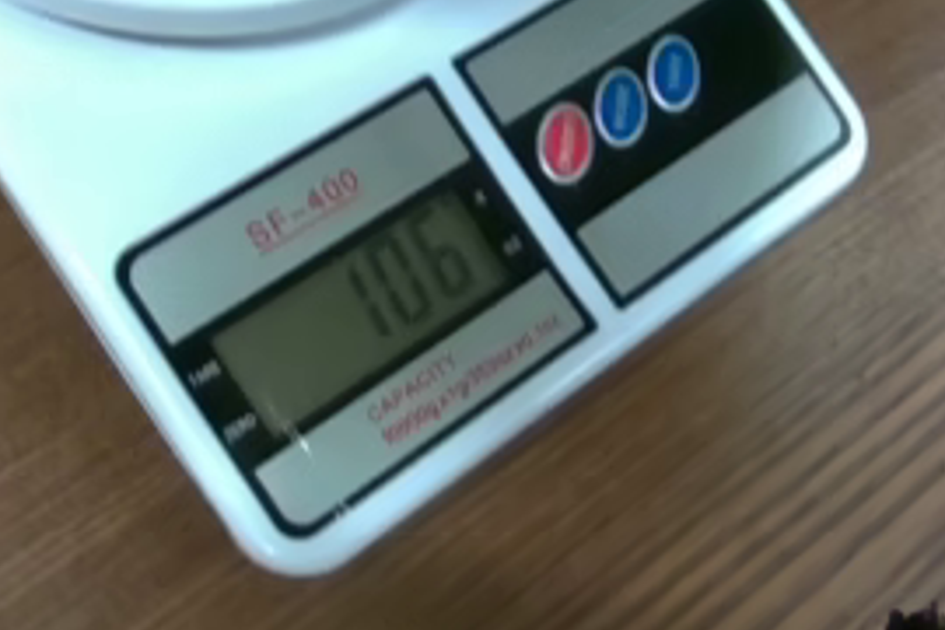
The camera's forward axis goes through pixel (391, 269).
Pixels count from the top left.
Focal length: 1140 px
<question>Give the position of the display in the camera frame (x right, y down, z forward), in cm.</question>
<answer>0.4, 0.2, 20.0</answer>
